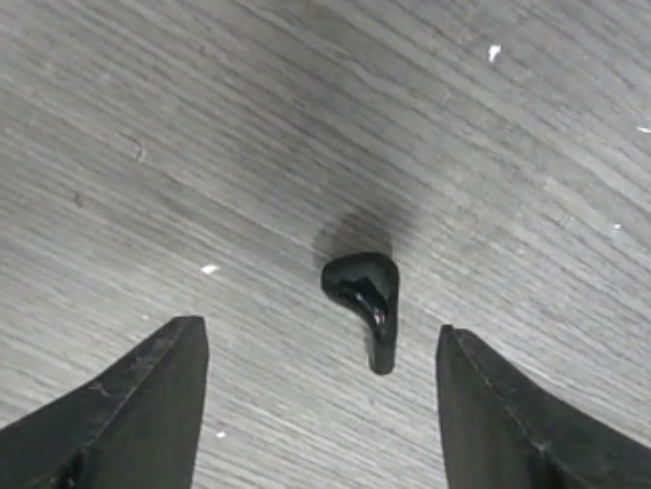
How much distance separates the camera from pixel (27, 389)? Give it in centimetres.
Pixel (27, 389) sits 17.8 centimetres from the camera.
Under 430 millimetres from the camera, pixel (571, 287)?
Yes.
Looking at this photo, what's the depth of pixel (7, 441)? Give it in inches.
The z-distance from the camera to pixel (7, 441) is 3.4 inches.
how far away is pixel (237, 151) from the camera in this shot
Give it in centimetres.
Along the camera's viewing axis, pixel (237, 151) is 15.6 centimetres out.
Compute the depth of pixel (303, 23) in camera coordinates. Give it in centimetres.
Pixel (303, 23) has a depth from the camera of 14.5 centimetres.
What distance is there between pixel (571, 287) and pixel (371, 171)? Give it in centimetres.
The estimated distance from pixel (371, 171) to pixel (571, 287) is 5.4 centimetres.
